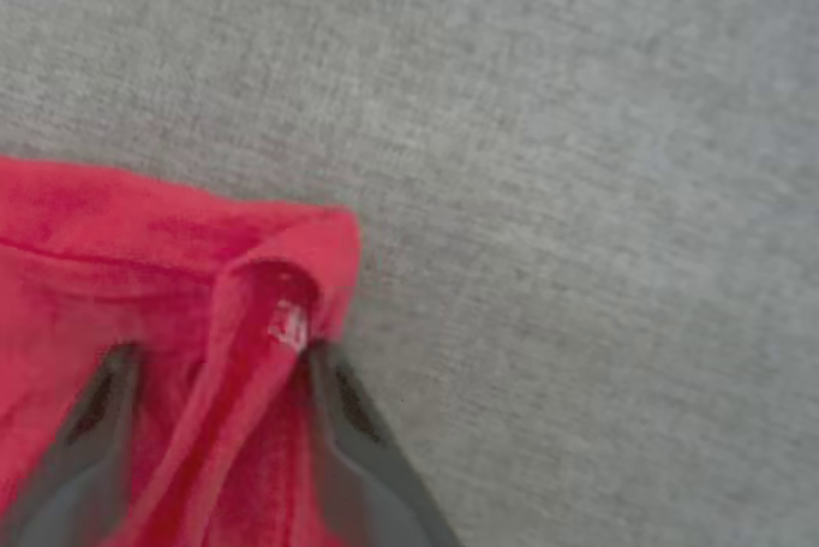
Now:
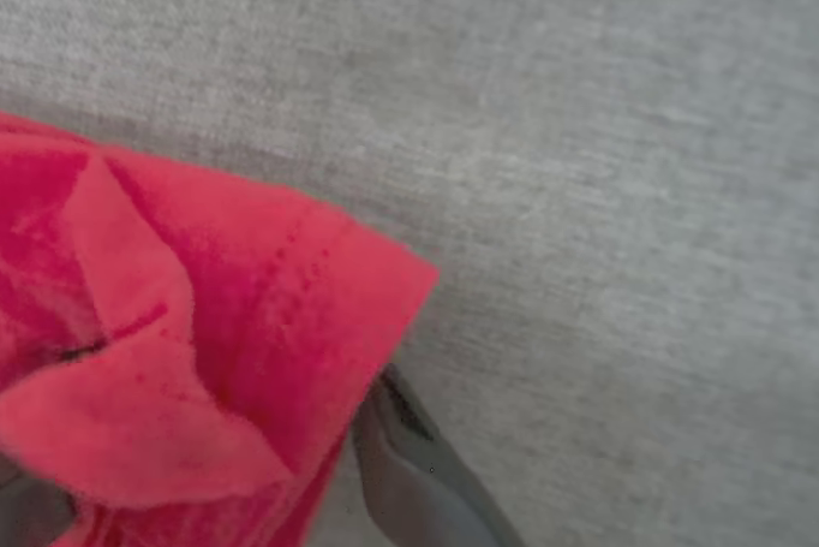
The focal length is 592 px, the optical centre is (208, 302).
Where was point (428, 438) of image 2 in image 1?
on the gripper
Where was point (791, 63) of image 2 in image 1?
out of view
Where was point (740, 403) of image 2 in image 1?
out of view
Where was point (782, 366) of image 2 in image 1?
out of view
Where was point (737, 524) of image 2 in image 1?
out of view
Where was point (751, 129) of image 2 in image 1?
out of view
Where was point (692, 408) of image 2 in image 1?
out of view
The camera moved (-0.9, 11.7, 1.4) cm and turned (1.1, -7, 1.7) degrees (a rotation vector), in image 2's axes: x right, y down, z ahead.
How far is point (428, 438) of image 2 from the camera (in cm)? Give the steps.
In image 1: it moves with the camera, so can't triangulate
Depth ≈ 8.2 cm
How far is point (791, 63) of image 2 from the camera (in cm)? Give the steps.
In image 1: out of view, so can't triangulate
Depth ≈ 7.8 cm
